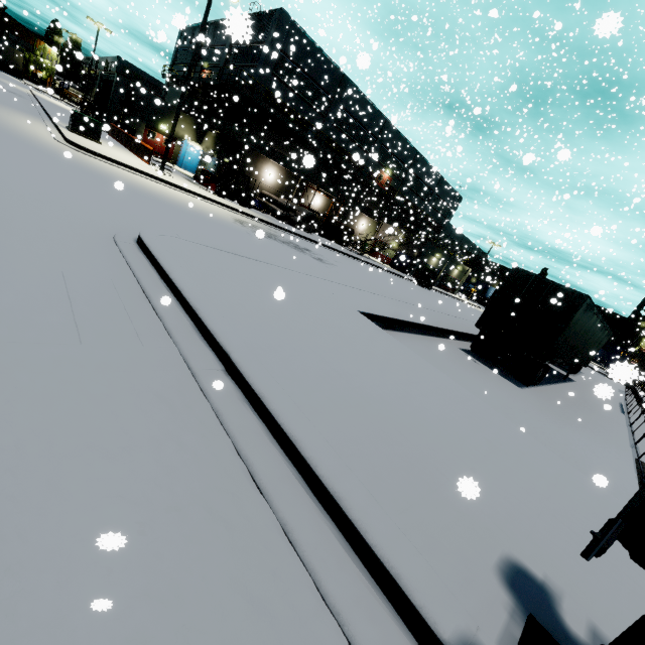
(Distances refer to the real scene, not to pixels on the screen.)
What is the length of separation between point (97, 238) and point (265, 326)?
3.85 metres

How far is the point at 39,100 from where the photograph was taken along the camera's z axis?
28312mm

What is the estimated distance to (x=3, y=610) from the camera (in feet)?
4.91

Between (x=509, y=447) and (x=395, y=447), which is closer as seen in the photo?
(x=395, y=447)

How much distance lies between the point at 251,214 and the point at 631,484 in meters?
21.2

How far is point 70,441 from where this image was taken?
2342 millimetres

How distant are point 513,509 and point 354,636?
260 centimetres

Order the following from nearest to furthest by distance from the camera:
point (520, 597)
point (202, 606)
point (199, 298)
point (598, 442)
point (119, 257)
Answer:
point (202, 606) → point (520, 597) → point (199, 298) → point (119, 257) → point (598, 442)

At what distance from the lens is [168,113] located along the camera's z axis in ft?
104

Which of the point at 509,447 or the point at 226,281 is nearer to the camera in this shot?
the point at 509,447

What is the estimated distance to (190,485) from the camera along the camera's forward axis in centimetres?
247

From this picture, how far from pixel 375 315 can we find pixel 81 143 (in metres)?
16.2

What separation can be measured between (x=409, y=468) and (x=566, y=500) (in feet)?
9.19

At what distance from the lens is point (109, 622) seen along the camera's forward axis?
63.3 inches

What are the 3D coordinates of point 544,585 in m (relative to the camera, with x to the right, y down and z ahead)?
(1.93, 2.28, 2.81)

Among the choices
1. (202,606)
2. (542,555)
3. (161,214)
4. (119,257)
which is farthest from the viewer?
(161,214)

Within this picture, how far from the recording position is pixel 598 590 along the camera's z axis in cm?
307

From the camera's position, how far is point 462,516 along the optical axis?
3141 mm

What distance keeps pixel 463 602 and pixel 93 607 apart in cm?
232

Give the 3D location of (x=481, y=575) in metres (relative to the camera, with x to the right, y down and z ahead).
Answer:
(1.27, 2.02, 2.58)

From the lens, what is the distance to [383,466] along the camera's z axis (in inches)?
130

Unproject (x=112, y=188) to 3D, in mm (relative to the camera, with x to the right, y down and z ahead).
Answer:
(-6958, -4422, 10680)

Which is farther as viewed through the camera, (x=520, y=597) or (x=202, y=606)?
(x=520, y=597)
